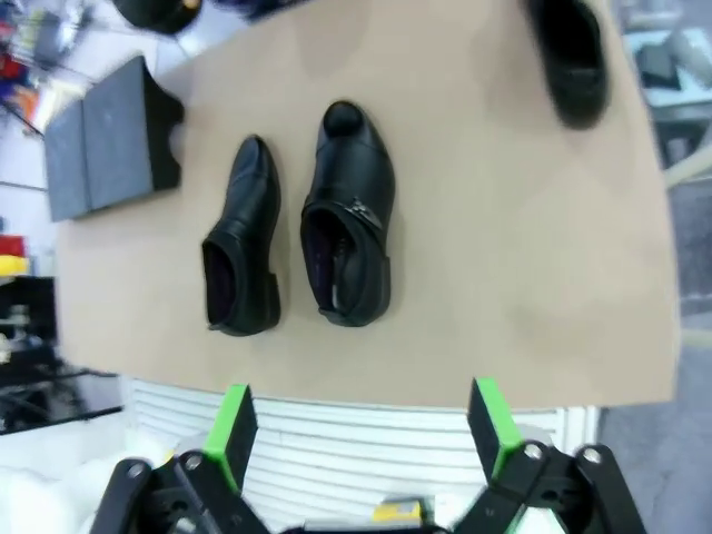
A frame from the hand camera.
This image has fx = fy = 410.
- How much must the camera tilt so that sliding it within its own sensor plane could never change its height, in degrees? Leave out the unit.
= 24
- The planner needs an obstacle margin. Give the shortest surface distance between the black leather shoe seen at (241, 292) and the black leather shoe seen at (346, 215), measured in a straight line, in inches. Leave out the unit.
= 3
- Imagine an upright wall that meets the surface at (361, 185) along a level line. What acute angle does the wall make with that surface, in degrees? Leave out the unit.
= 35
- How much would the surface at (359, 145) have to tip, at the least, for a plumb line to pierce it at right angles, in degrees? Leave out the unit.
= 34
